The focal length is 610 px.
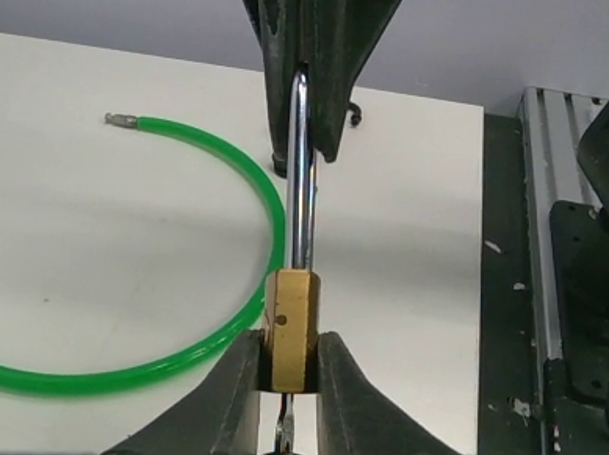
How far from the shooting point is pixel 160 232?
0.47m

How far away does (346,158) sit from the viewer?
562 millimetres

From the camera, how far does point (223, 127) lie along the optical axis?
1.936 feet

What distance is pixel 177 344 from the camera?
0.39 m

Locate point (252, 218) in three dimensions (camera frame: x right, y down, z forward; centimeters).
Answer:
(-4.2, -0.7, 49.1)

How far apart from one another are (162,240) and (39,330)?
113 mm

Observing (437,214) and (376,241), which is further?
(437,214)

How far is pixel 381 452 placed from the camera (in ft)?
0.25

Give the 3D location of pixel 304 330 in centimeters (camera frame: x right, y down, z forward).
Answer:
(0.0, 2.2, 12.7)

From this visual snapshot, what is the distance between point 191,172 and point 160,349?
0.632ft

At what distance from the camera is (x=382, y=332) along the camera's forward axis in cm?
41.0

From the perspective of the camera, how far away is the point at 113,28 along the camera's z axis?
749 mm

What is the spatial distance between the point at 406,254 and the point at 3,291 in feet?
0.96

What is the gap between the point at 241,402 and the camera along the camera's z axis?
96mm

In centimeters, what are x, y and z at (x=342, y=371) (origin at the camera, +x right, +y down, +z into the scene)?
(0.7, 2.7, 11.1)

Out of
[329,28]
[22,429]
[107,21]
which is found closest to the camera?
[329,28]

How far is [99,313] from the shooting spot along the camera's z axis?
406 mm

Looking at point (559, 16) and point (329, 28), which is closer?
point (329, 28)

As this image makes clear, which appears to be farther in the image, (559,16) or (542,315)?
(559,16)

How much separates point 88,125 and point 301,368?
512 millimetres

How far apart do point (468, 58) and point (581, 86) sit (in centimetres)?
12.7

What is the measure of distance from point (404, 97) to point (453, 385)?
0.36 metres

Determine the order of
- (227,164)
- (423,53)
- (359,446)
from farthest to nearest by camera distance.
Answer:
(423,53) > (227,164) > (359,446)
